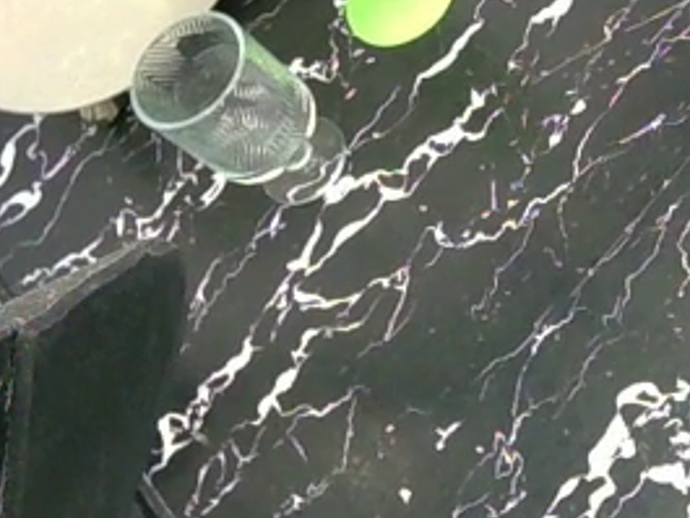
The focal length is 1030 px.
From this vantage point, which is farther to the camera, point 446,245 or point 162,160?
point 162,160

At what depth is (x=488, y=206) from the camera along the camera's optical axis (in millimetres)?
545

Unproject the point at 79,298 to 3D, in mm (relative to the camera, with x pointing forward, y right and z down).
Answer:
(122, -29, 4)

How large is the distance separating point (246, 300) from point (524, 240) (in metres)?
0.168

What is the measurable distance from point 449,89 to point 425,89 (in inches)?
0.61

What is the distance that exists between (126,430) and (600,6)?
1.571 feet

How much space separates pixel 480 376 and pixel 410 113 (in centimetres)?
16.5

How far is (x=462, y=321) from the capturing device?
0.530 meters

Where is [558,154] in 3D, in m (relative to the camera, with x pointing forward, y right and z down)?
(0.535, 0.114, -0.055)

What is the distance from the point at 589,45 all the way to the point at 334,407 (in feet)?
0.779

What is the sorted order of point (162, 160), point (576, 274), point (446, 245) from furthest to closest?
point (162, 160)
point (446, 245)
point (576, 274)

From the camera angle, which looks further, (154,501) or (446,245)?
(154,501)

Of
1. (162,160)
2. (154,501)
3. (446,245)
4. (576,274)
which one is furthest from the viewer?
(162,160)

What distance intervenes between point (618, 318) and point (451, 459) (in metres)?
0.105

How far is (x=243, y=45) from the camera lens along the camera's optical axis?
1.685 feet

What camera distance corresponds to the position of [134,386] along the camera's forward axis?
0.137 m

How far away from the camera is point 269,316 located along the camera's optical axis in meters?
0.593

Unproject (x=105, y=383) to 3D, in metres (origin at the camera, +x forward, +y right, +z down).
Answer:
(0.127, -0.027, 0.014)

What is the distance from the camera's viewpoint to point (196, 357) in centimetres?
60.7

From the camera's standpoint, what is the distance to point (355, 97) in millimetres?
617

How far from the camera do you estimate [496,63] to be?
575 millimetres

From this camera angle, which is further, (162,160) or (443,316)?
(162,160)

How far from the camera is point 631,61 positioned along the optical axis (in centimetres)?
53.1
